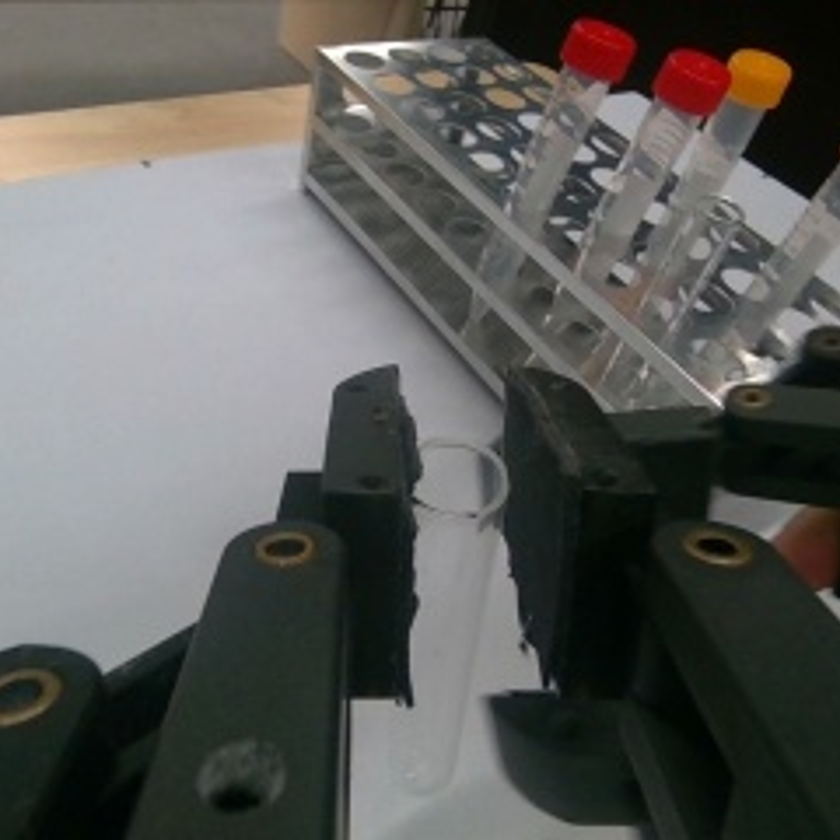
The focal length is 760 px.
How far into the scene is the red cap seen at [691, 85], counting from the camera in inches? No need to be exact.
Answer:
In camera coordinates, the red cap seen at [691, 85] has a depth of 9 inches.
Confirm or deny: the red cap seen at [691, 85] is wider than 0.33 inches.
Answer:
yep
